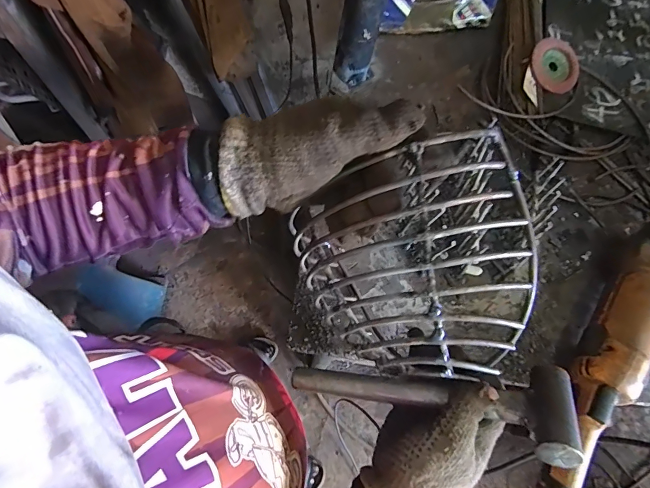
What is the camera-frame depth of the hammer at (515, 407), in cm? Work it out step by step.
Edge pixels: (292, 387), (570, 387)
Physical size parallel to the image plane ≈ 24.5 cm
Apparent size = 570 − 292 = 278 px
Focal length ≈ 380 px
Depth = focal length × physical size / apparent size = 380 × 24.5 / 278 = 33.5 cm
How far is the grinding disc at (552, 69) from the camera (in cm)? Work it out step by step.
Edge pixels: (555, 37), (555, 94)
Physical size parallel to the image plane ≈ 8.6 cm
Apparent size = 94 − 37 = 57 px
Depth = focal length × physical size / apparent size = 380 × 8.6 / 57 = 57.3 cm
